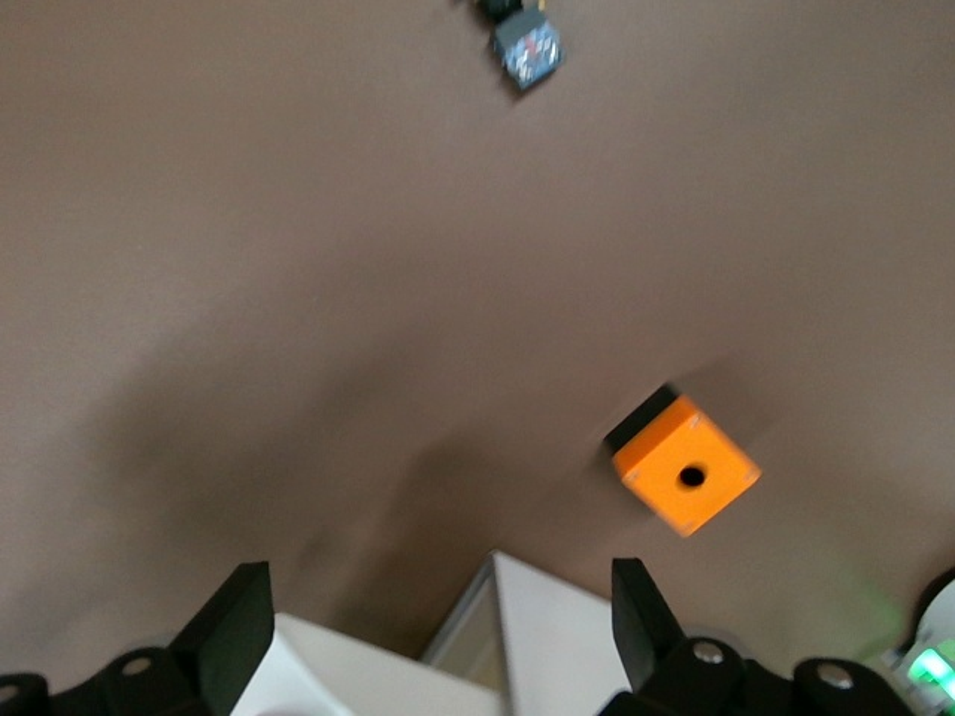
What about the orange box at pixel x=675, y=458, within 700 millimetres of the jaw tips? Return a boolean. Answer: true
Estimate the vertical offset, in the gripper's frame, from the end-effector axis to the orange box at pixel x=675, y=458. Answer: 42 millimetres down
